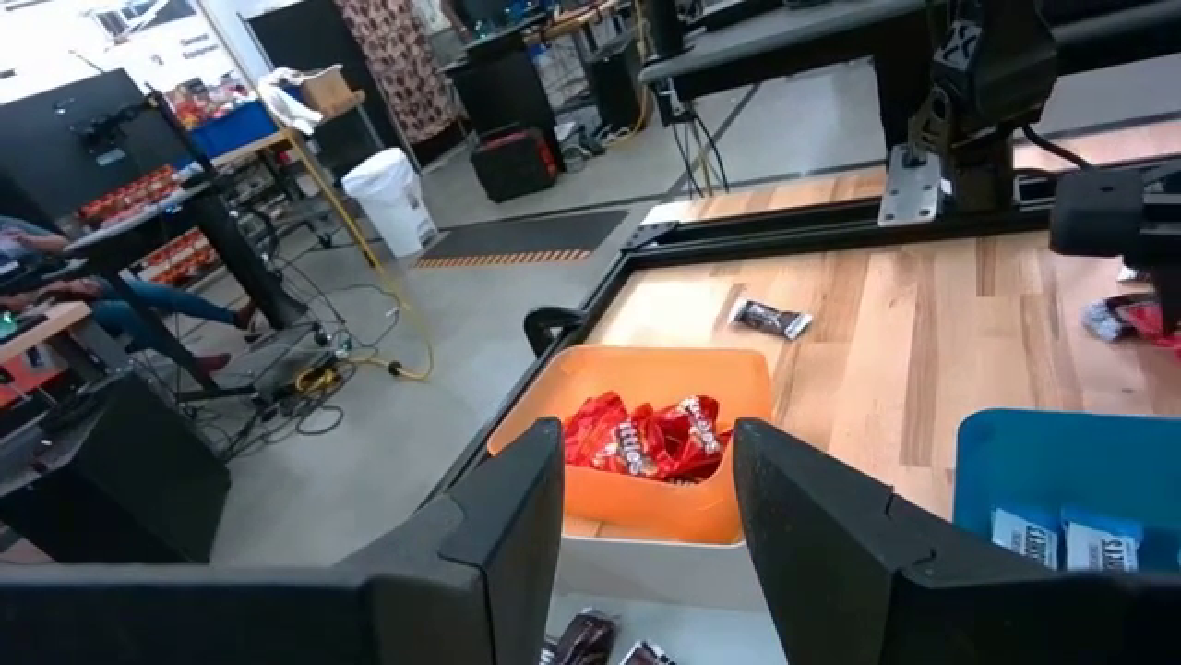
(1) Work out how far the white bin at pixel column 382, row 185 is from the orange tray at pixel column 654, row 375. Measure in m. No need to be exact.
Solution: Estimated: 3.77 m.
